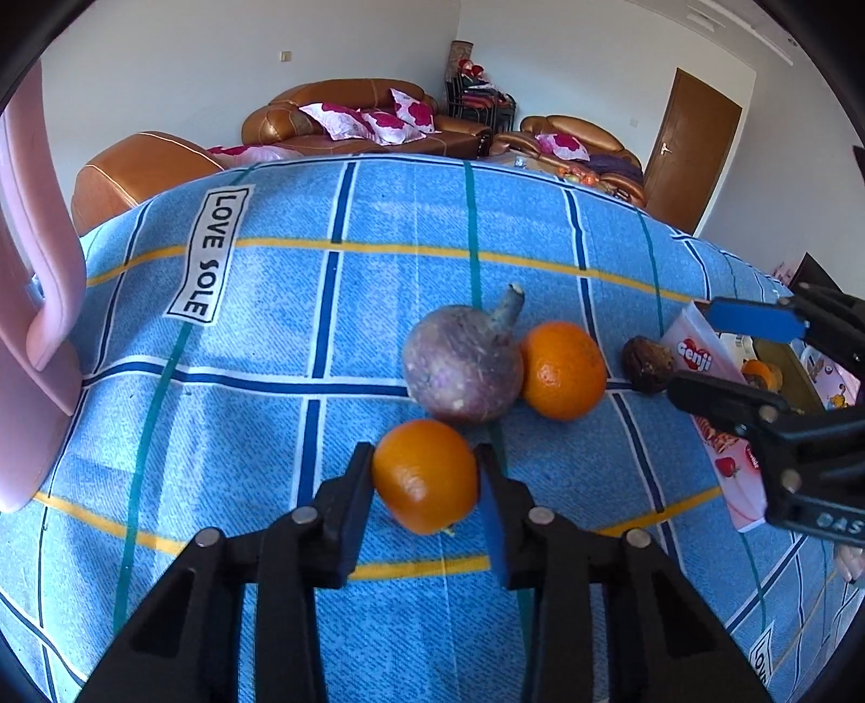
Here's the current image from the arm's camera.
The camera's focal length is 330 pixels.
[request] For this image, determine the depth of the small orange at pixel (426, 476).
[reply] around 3.7 in
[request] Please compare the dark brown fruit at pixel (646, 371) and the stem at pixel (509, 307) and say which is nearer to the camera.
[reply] the stem
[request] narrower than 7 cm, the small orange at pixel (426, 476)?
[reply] yep
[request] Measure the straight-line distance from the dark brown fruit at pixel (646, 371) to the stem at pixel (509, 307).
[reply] around 4.2 in
